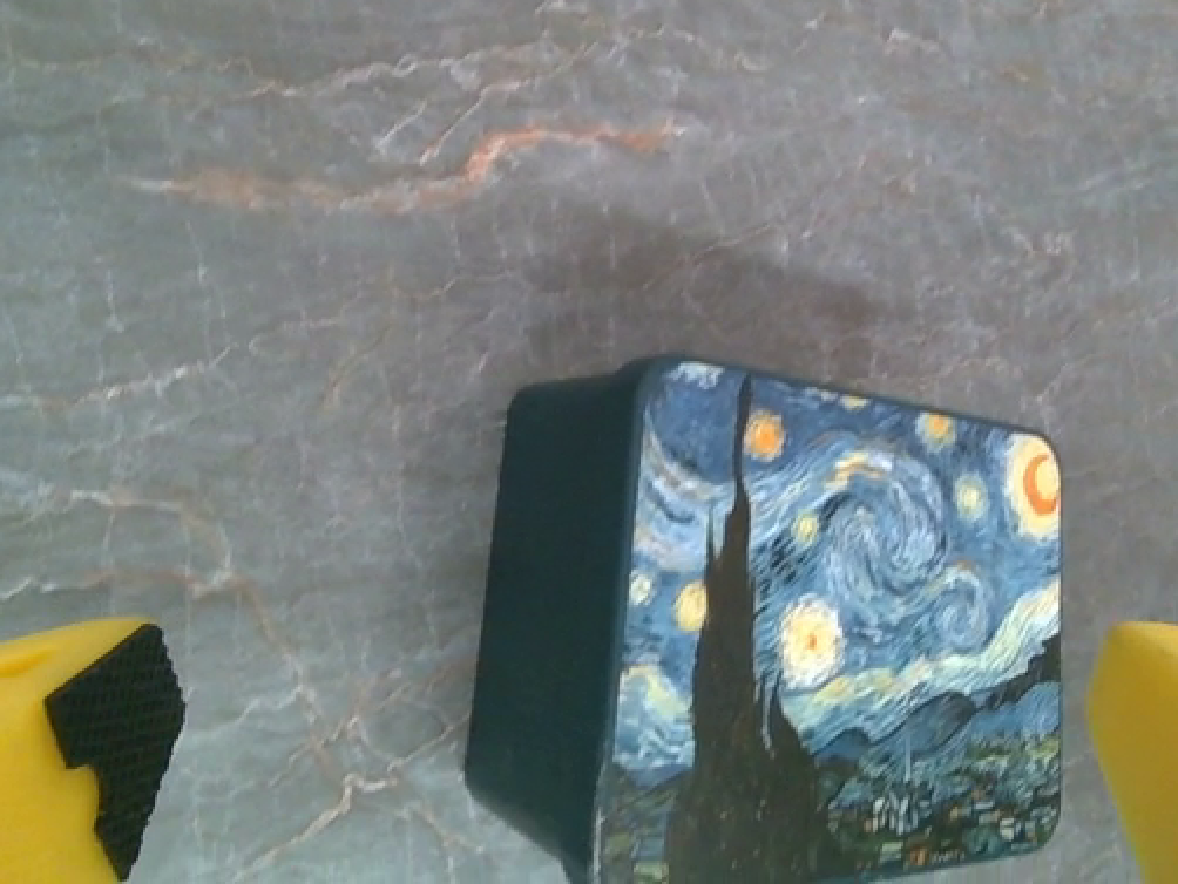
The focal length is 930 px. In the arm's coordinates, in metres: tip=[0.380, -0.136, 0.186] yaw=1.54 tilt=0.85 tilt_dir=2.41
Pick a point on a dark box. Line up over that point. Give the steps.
Dark box: at (773, 648)
Where the gripper would land: (235, 555)
Error right in the image ≈ 0.113 m
Error up in the image ≈ -0.025 m
Image right, in the arm's axes = (cos(yaw), sin(yaw)) = (cos(1.54), sin(1.54)) = (0.031, 1.000)
Image up, in the arm's axes = (-sin(yaw), cos(yaw)) = (-1.000, 0.031)
Move = error right × image right + error up × image up = 0.113 × (0.031, 1.000) + (-0.025) × (-1.000, 0.031) = (0.029, 0.112) m
New position = tip + move = (0.380, -0.136) + (0.029, 0.112) = (0.409, -0.024) m
Length of the move = √(0.029² + 0.112²) = 0.116 m
Lined up before moving (within 0.02 m)? 0.116 ≥ 0.02, so no
